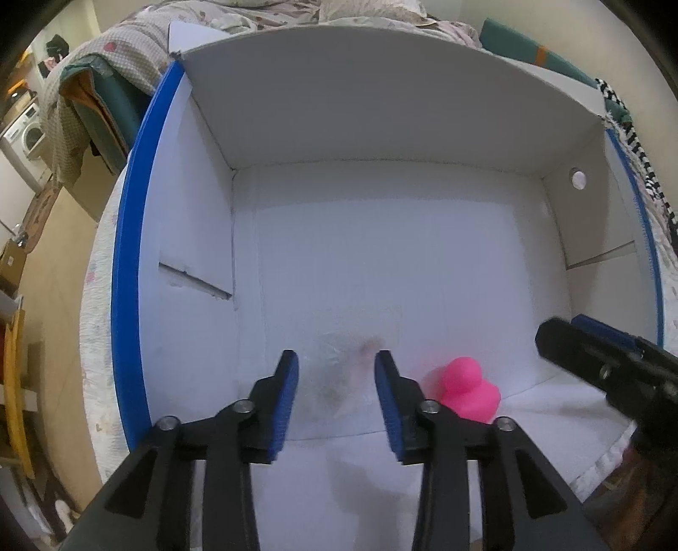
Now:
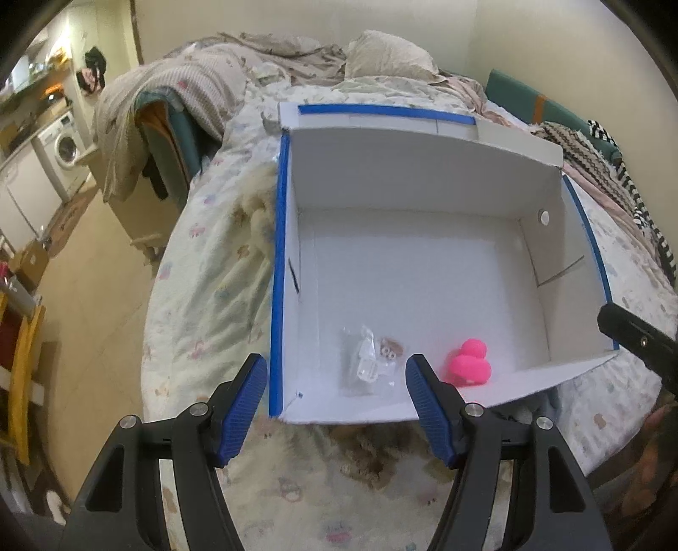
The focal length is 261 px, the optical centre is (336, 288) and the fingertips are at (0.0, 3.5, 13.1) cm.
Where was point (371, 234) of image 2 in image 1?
[340, 193]
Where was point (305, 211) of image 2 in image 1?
[242, 169]
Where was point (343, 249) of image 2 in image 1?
[298, 218]
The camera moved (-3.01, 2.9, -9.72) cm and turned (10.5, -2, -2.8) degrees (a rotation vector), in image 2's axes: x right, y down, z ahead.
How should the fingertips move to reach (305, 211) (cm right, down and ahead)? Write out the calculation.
Match in image 1: (242, 169)
Lens distortion: too large to triangulate
Depth by eye ≈ 30.7 cm
Right of the camera ≈ -3.8 cm
Down from the camera ≈ -9.3 cm
Offset = (right, down, depth) - fingertips = (-3.8, -9.3, 30.7) - (0.0, 3.5, 13.1) = (-3.8, -12.8, 17.6) cm
Would closing now pinch that exact spot? no
